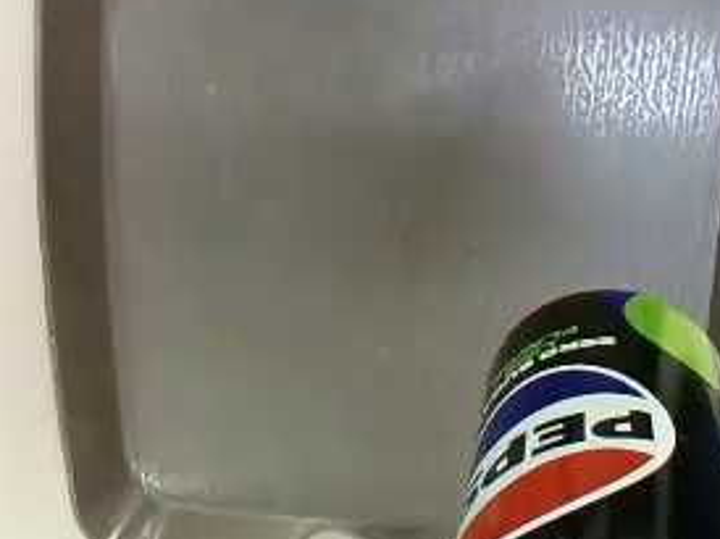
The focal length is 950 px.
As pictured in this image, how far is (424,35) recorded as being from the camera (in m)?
0.351

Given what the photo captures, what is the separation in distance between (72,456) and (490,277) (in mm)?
196

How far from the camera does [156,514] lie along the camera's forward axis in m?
0.422

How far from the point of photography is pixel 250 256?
0.386 m

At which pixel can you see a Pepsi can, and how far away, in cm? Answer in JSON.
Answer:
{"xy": [608, 492], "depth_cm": 11.6}

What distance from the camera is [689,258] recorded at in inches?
14.17

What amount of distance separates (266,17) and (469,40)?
0.256ft

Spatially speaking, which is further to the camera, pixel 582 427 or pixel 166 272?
pixel 166 272

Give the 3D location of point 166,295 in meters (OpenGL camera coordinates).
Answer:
(-0.082, -0.010, -0.396)

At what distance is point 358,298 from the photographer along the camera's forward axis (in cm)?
38.4

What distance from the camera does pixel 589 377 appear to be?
145mm

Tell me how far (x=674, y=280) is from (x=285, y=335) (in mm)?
161

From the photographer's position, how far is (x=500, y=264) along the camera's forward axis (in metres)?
0.372

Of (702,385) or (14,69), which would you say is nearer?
(702,385)

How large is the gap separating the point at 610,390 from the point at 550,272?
0.233m

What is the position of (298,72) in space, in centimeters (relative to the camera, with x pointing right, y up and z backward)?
(-2.5, 7.6, -36.2)

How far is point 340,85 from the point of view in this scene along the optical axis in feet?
1.185
